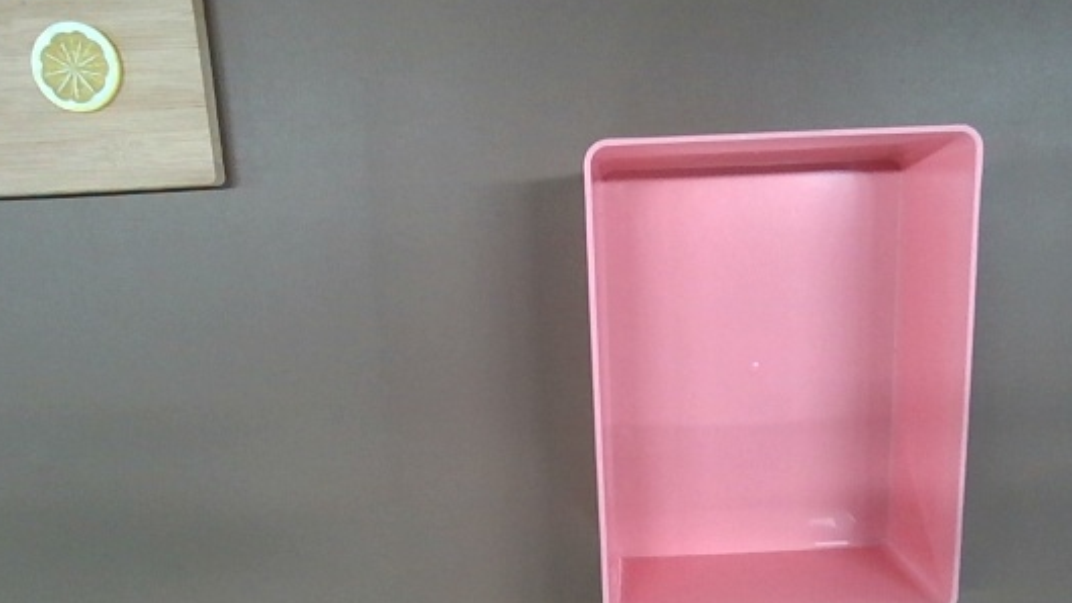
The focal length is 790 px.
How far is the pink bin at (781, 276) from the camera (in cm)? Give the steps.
Actual size: about 25.8 cm
Edge pixels: (595, 386), (969, 370)
Size in pixels = sqrt((969 - 595)^2 + (386 - 370)^2) = 374 px
Distance = focal length * actual size / size in pixels = 790 * 25.8 / 374 = 54.5 cm
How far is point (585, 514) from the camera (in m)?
0.620
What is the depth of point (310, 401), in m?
0.601
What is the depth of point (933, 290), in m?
0.531
